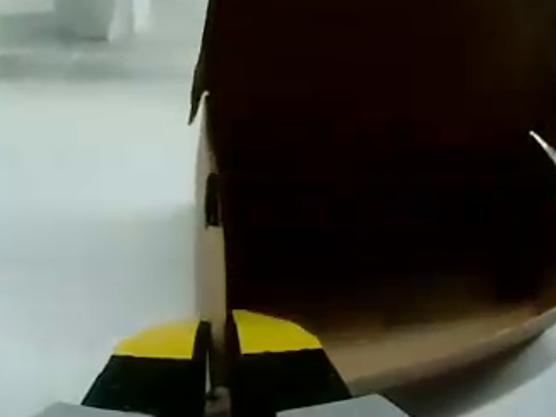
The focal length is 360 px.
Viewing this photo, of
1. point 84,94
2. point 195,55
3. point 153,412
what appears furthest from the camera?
point 195,55

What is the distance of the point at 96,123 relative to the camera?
0.934 feet

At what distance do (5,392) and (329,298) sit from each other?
19.5cm

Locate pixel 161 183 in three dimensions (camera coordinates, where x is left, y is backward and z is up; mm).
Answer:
(86, -260, 18)

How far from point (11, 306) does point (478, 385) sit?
1.012 ft

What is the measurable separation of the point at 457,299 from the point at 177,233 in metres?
0.205

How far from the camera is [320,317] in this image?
20.9 centimetres

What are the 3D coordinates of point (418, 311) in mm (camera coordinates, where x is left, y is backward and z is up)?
(-94, -221, -69)

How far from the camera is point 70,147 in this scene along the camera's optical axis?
0.850 feet

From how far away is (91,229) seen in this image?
0.718ft

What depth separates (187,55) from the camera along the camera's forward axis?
1.307 feet

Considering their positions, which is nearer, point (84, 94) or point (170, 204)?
point (170, 204)

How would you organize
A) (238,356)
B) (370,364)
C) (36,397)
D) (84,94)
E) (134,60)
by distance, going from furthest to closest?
(134,60) → (84,94) → (370,364) → (36,397) → (238,356)

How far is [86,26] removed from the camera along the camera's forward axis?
0.370 meters

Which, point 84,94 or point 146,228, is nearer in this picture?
point 146,228

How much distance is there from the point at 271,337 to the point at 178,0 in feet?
1.987

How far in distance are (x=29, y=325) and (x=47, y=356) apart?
0.022 meters

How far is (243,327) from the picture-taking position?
0.329ft

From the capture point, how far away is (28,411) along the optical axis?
13.5 cm

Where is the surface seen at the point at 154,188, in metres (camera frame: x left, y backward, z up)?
(0.090, -0.255, 0.014)

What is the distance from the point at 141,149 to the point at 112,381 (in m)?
0.237

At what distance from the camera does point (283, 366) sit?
83mm

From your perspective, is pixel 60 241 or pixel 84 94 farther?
pixel 84 94
